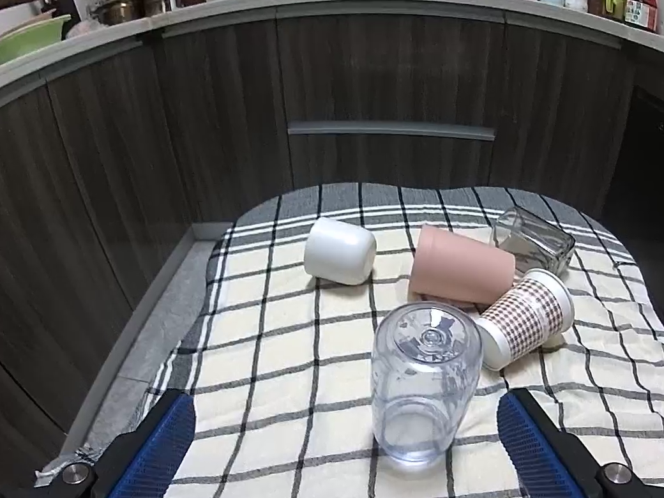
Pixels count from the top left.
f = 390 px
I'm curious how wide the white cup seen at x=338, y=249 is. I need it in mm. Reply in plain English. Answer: The true width of the white cup seen at x=338, y=249 is 75mm.
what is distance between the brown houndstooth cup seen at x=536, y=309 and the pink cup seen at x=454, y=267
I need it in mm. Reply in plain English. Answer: The distance separating the brown houndstooth cup seen at x=536, y=309 and the pink cup seen at x=454, y=267 is roughly 94mm.
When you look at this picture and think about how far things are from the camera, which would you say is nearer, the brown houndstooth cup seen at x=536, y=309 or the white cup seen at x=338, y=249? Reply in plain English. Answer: Looking at the brown houndstooth cup seen at x=536, y=309 and the white cup seen at x=338, y=249, the camera sits closer to the brown houndstooth cup.
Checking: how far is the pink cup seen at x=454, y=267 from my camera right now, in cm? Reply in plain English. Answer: The distance between the lens and the pink cup seen at x=454, y=267 is 38.1cm.
